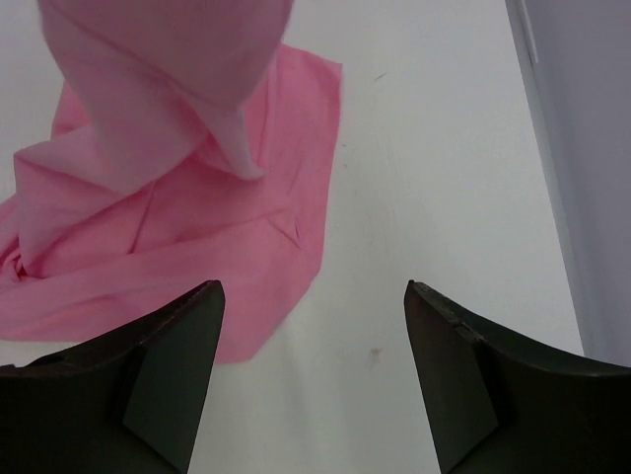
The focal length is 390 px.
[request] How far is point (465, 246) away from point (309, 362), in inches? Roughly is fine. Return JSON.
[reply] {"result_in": 8}
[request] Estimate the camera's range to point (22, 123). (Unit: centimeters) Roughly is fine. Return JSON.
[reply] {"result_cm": 33}
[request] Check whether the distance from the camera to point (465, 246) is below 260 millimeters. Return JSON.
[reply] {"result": false}
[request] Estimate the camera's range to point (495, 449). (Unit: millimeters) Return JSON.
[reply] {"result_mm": 74}
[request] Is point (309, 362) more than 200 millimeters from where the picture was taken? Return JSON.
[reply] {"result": true}
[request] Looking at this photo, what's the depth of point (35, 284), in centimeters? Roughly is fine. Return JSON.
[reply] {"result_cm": 31}
